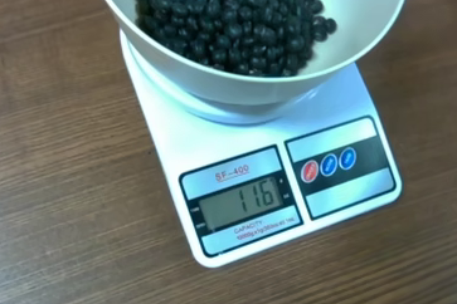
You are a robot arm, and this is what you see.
Going straight from the scale located at (280, 170) to the blue button located at (348, 155) covers 5 centimetres.
The range from the camera to the display is 26 centimetres.
The depth at the bowl located at (364, 4) is 24 centimetres.
By my estimate, the blue button located at (348, 155) is 28 centimetres from the camera.
From the image, the width of the display is estimated at 2 centimetres.
